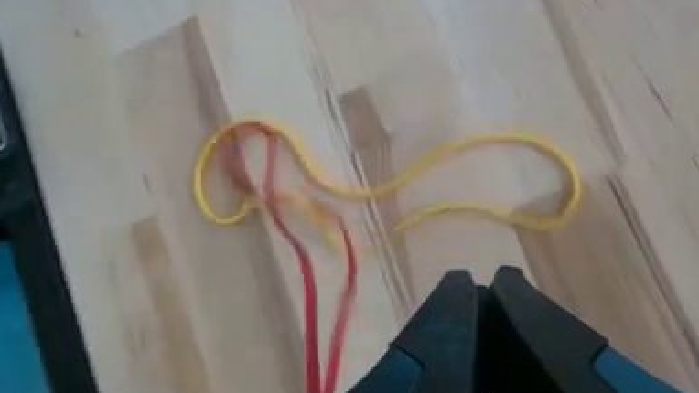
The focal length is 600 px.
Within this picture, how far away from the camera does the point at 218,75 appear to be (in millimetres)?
244

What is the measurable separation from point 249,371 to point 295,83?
4.40 inches

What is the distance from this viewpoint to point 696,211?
179mm

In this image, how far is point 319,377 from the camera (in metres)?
0.223

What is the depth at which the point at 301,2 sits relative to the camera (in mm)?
232

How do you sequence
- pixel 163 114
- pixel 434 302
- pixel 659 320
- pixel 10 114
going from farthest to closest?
pixel 10 114 → pixel 163 114 → pixel 659 320 → pixel 434 302

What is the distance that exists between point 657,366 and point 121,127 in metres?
0.224

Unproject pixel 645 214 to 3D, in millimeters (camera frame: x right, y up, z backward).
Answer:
(98, -6, -184)

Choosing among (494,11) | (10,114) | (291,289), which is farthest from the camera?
(10,114)

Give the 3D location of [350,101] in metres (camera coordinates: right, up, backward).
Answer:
(0.001, 0.035, -0.223)

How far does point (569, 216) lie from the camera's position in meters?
0.193

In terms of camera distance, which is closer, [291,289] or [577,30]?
[577,30]

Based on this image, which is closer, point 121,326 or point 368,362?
point 368,362

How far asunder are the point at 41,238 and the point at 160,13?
0.108m

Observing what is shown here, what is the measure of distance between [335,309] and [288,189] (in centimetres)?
4.9

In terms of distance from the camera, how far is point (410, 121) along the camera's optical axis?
8.45 inches

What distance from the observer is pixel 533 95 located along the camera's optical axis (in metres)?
0.199

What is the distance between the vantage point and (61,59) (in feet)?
0.891

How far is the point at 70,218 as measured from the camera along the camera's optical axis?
10.47 inches

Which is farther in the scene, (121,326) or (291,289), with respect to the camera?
(121,326)

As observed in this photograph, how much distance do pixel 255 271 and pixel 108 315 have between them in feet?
0.226

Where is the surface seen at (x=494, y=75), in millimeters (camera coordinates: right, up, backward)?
(52, 43, -204)

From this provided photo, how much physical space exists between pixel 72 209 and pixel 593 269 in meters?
0.212
